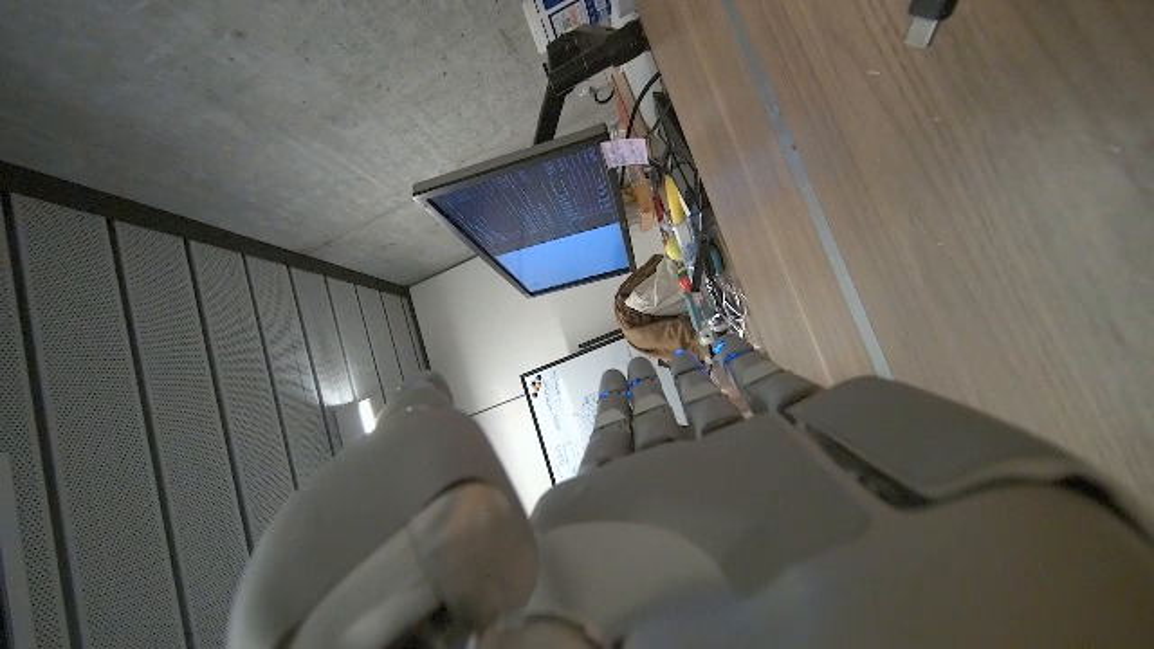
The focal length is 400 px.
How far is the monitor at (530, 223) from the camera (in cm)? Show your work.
True span ≈ 36.9 cm
Opposite edges: (465, 243), (621, 196)
Span in pixels = √((621 - 465)² + (243 - 196)²) = 163 px
Depth = focal length · true span / span in pixels = 400 · 36.9 / 163 = 90.6 cm
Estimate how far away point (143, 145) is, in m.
1.138
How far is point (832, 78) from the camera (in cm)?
22.5
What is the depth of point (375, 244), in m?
2.043
